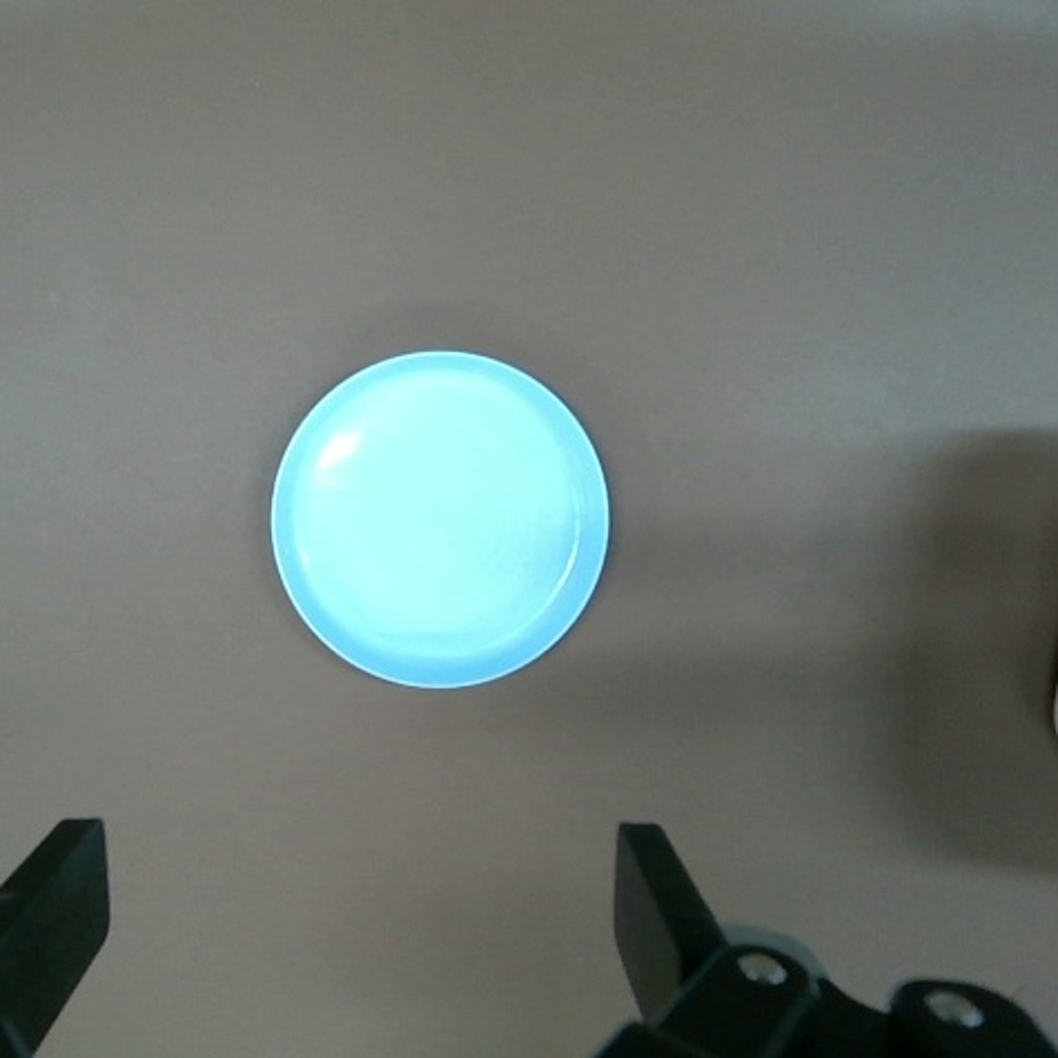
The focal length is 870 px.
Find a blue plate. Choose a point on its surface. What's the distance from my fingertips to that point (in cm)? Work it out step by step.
Where the fingertips would meet: at (360, 870), depth ~ 16.4 cm
Blue plate: at (439, 522), depth ~ 48.9 cm
Forward = object depth - fingertip depth = 48.9 - 16.4 = 32.5 cm
Right of the fingertips ~ 2.5 cm
Down from the fingertips ~ -7.4 cm
Distance = sqrt(forward**2 + right**2 + down**2) = sqrt(32.5**2 + 2.5**2 + (-7.4)**2) = 33.4 cm
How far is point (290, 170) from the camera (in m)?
0.479
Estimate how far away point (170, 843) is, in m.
0.512
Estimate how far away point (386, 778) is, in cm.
50.7
